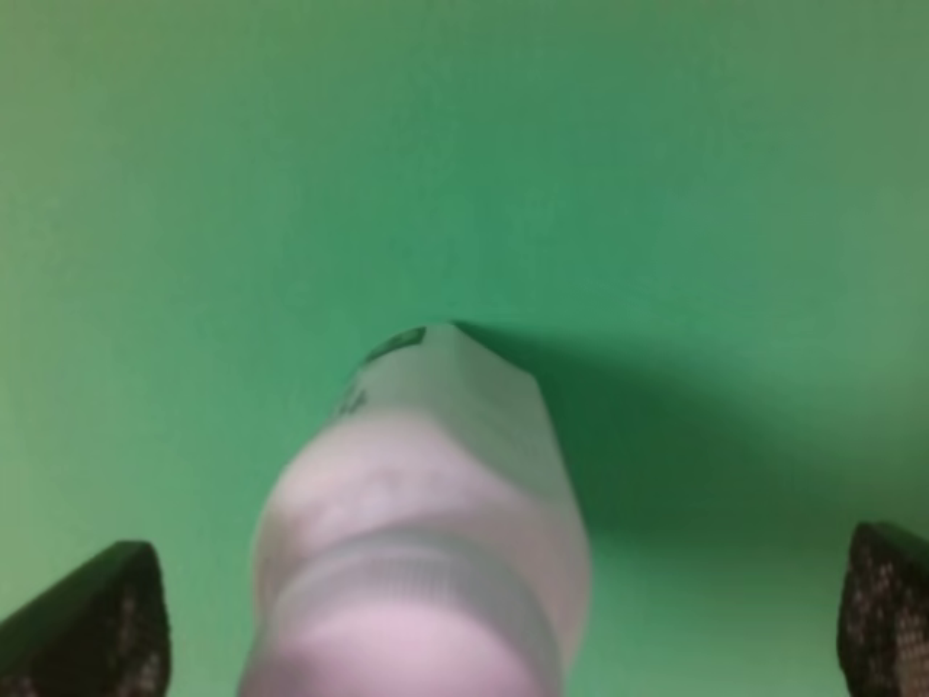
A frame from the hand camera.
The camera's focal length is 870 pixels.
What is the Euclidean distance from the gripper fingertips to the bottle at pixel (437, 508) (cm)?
Looks like 1.2 cm.

